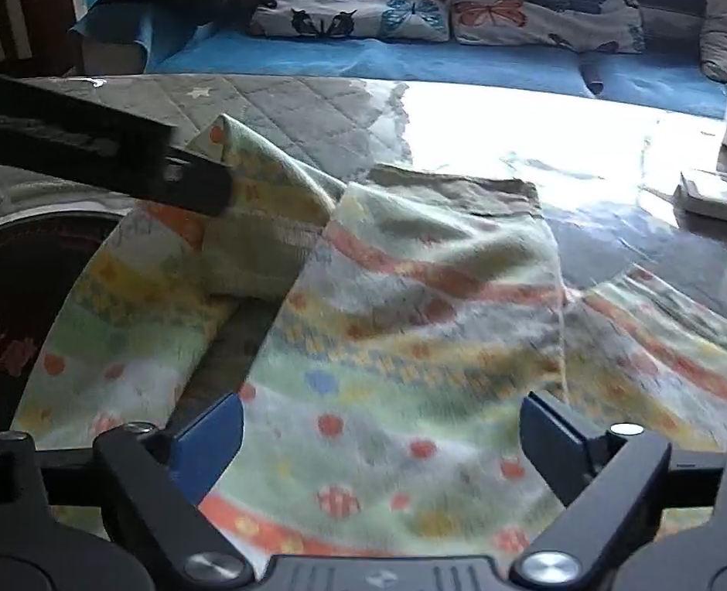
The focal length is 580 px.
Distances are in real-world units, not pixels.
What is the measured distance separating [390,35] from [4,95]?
154.2 cm

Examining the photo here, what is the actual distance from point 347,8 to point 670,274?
146.7cm

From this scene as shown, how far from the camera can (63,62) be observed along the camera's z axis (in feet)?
7.595

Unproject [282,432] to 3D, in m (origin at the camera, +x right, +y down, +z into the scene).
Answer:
(-0.028, 0.047, 0.191)

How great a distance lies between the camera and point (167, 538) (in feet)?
0.208

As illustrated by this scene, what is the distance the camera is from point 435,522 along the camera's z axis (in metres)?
0.171

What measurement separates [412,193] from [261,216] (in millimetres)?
123

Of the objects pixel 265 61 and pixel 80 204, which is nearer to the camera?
pixel 80 204

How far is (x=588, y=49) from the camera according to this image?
1.460 m

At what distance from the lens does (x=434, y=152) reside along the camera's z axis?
371mm

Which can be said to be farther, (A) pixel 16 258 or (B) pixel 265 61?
(B) pixel 265 61

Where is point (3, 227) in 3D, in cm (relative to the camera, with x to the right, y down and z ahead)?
(-24.3, -4.2, 33.0)

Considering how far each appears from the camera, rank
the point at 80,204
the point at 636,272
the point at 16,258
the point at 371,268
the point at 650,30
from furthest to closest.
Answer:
the point at 650,30
the point at 80,204
the point at 16,258
the point at 636,272
the point at 371,268

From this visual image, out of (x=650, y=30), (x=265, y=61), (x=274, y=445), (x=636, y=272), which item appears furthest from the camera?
(x=650, y=30)

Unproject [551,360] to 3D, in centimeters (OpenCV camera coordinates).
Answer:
(7.4, 2.6, 21.7)

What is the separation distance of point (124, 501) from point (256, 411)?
0.121 meters

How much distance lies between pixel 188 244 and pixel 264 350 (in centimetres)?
6.0

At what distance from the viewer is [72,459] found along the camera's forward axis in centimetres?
8.7

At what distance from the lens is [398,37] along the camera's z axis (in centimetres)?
148.1

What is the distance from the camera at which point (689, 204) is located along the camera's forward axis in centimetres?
31.7

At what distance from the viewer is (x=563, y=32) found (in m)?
1.458

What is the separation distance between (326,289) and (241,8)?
5.388 ft

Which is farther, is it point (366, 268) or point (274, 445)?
point (366, 268)
